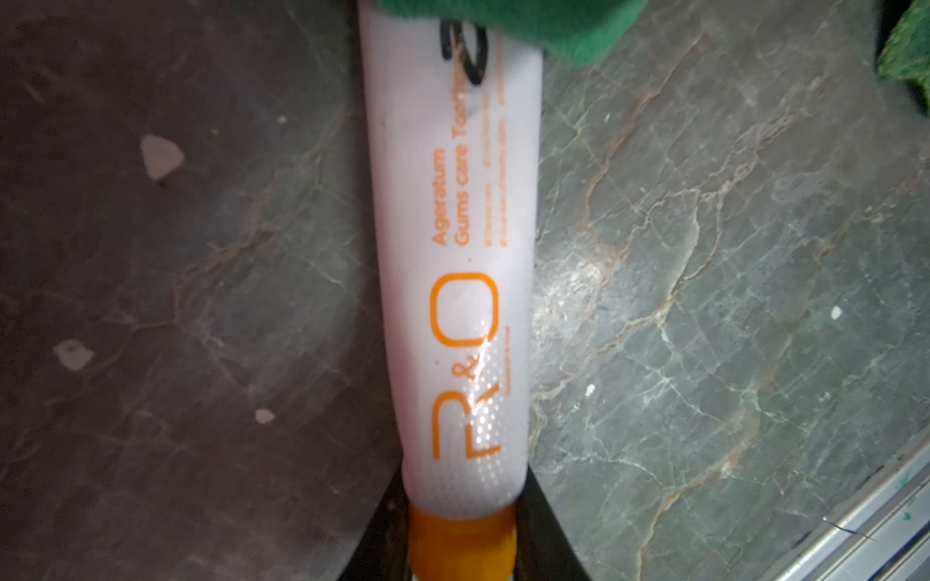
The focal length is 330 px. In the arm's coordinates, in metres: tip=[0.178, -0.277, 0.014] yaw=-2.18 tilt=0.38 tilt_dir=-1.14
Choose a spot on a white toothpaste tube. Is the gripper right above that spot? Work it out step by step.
White toothpaste tube: at (454, 240)
Where the gripper would land: (462, 472)
Error right in the image ≈ -0.006 m
Error up in the image ≈ 0.063 m
Image right, in the arm's axes = (cos(yaw), sin(yaw)) = (cos(-2.18), sin(-2.18)) = (-0.572, -0.820)
Image up, in the arm's axes = (-sin(yaw), cos(yaw)) = (0.820, -0.572)
Move = error right × image right + error up × image up = -0.006 × (-0.572, -0.820) + 0.063 × (0.820, -0.572) = (0.055, -0.031) m
Target = tip + move = (0.178, -0.277) + (0.055, -0.031) = (0.233, -0.308) m
Distance to move = √(0.055² + (-0.031)²) = 0.063 m
Lined up (within 0.02 m)? 0.063 ≥ 0.02, so no
